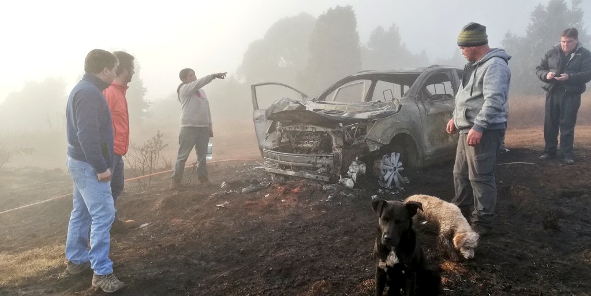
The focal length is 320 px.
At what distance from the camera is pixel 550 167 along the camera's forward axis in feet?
17.8

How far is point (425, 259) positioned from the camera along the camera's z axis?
2.26 m

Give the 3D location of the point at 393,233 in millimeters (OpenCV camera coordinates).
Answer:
(651, 566, 2105)

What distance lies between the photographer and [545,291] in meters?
2.38

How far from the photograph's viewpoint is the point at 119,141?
335 centimetres

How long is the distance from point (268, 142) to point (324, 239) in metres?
2.52

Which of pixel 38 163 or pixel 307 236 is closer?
pixel 307 236

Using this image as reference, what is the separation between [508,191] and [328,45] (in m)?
29.7

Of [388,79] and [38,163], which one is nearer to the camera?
[388,79]

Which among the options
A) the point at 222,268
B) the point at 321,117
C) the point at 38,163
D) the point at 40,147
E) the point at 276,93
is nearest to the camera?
the point at 222,268

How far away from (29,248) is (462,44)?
5551mm

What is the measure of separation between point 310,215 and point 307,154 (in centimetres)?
96

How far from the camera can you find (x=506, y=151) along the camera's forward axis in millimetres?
6609

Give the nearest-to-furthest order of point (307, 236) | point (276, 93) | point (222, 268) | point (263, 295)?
point (263, 295) < point (222, 268) < point (307, 236) < point (276, 93)

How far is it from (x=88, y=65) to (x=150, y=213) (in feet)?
9.03

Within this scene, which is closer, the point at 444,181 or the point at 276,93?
the point at 444,181

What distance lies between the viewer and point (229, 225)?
4055 mm

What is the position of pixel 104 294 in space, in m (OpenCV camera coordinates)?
(-1.59, 1.22, 2.63)

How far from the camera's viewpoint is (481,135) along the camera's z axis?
9.95 feet

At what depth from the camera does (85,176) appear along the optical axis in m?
2.69

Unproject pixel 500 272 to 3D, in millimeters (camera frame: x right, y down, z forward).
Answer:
(1712, 1038, 2641)

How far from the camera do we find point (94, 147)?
8.50 ft

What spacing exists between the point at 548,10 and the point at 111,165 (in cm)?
3939
